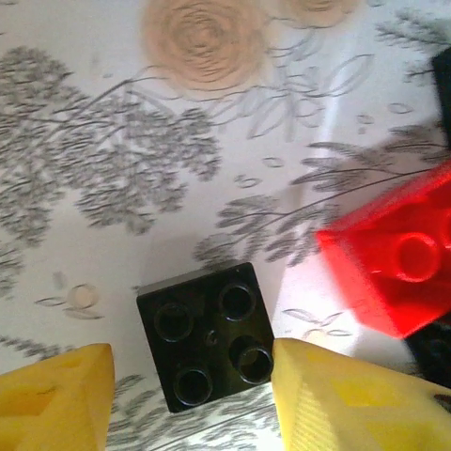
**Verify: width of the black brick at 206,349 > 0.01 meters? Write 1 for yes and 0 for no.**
1

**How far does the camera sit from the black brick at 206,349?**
About 9.3 centimeters.

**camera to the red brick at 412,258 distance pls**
9.7 centimeters.

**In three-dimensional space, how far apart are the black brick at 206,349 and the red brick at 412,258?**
Close to 6.0 centimeters.

